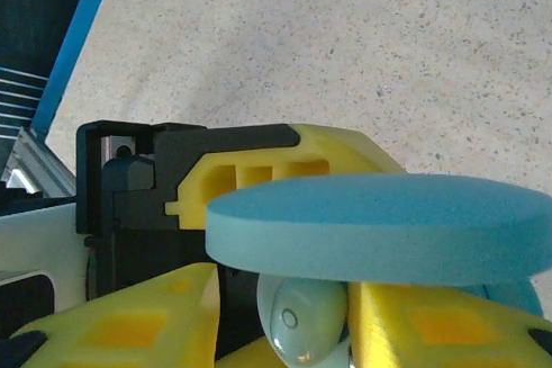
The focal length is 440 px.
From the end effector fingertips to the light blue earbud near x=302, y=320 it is 8 millimetres.
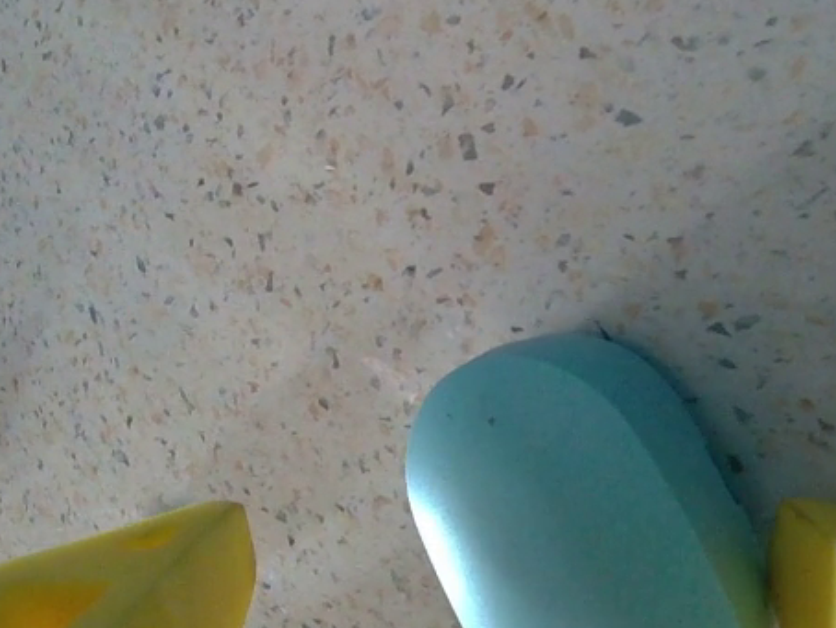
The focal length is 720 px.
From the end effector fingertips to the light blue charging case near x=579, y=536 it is 11 millimetres.
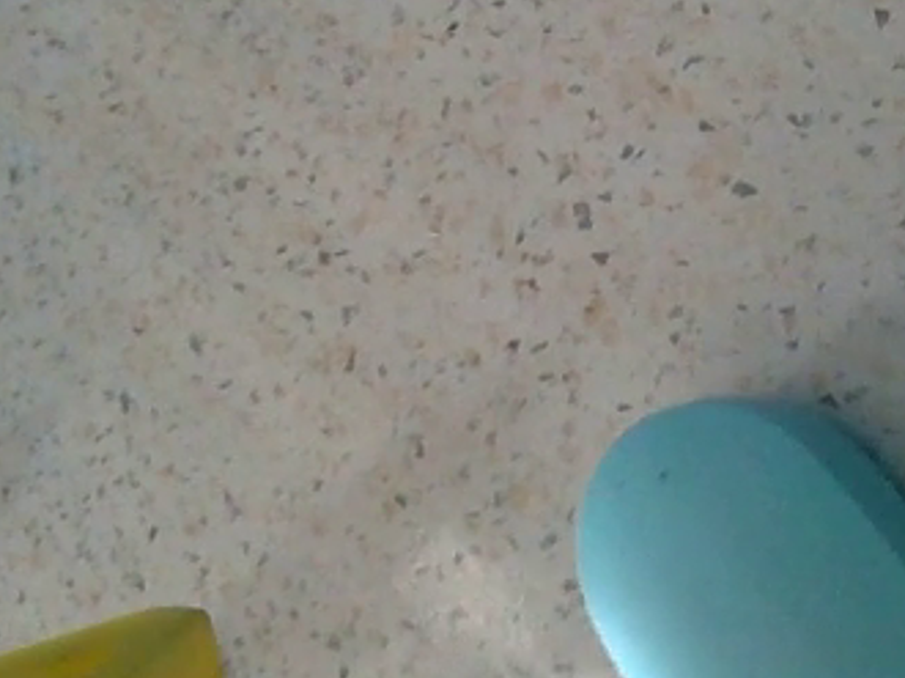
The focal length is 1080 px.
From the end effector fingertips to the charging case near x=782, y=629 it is 41 millimetres.
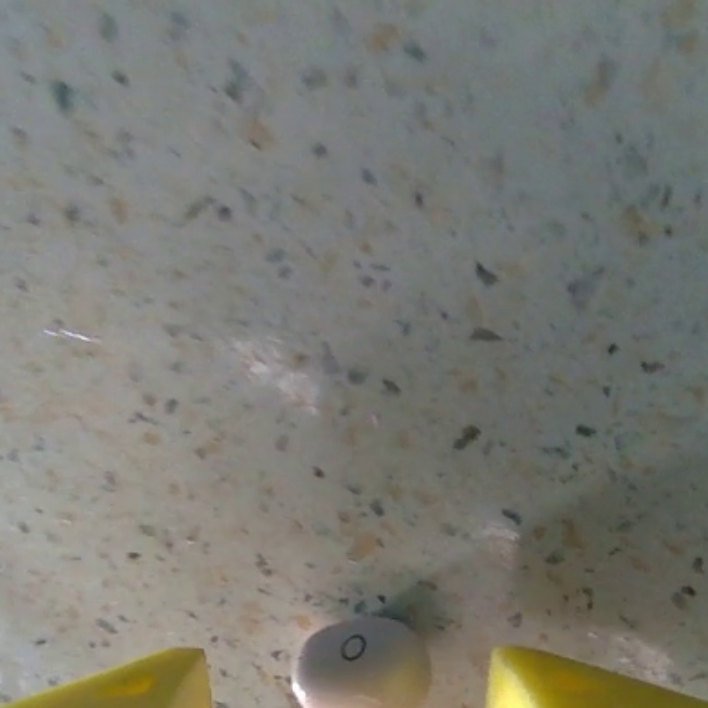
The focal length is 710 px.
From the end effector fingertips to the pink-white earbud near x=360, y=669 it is 10 millimetres.
